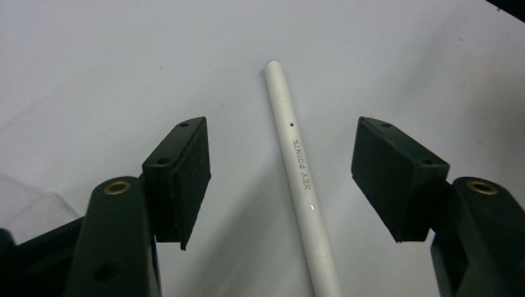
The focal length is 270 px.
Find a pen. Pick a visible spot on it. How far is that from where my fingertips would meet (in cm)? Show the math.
Where the fingertips would meet: pixel (286, 153), depth ~ 11.2 cm
Pen: pixel (300, 173), depth ~ 14.9 cm
Forward = object depth - fingertip depth = 14.9 - 11.2 = 3.7 cm
Right of the fingertips ~ 1.1 cm
Down from the fingertips ~ 1.2 cm
Total distance = sqrt(forward**2 + right**2 + down**2) = sqrt(3.7**2 + 1.1**2 + 1.2**2) = 4.0 cm
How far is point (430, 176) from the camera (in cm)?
7.2
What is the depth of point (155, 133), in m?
0.160
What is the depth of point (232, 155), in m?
0.161
